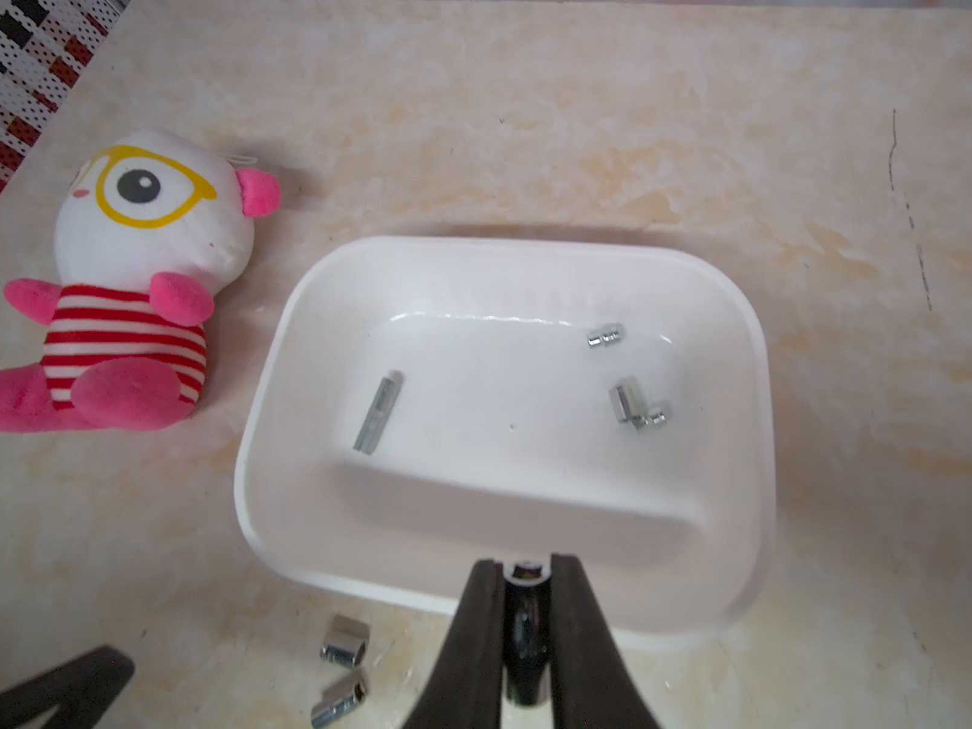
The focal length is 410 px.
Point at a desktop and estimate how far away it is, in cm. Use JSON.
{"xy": [883, 441], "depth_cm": 22.9}
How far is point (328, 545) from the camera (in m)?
0.210
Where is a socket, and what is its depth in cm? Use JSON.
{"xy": [523, 638], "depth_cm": 7.7}
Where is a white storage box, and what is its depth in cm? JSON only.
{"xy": [504, 249], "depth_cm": 22.4}
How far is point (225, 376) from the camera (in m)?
0.296
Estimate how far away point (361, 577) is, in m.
0.184
